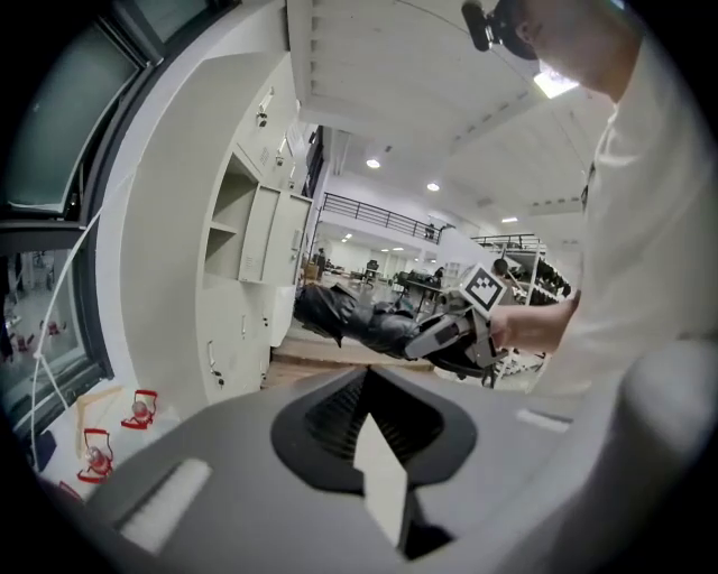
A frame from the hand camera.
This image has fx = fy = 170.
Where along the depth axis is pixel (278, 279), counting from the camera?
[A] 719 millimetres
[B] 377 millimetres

A

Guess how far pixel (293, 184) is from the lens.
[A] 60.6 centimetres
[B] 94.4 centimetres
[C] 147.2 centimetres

B

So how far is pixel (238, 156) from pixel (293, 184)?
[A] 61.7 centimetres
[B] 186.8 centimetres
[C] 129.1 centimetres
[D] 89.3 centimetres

A

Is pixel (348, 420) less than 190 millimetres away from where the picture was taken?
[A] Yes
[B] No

A

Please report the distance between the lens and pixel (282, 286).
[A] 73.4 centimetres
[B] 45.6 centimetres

A

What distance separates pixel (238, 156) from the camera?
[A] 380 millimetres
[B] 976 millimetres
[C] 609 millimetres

A

